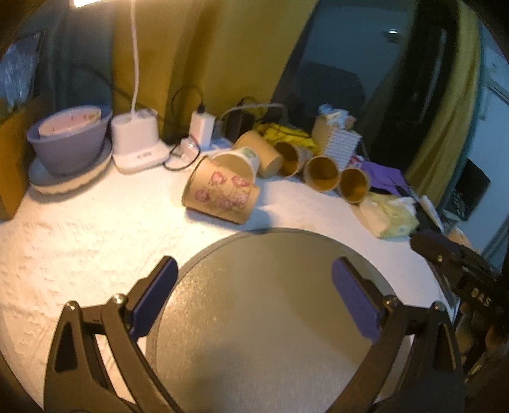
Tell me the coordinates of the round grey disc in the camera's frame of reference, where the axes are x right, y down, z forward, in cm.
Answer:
(0.1, 11.4, 15.2)
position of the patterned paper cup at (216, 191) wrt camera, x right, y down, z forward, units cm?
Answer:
(-4.2, -1.6, 21.8)
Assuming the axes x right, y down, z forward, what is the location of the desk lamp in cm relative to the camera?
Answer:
(-20.5, -10.2, 29.4)
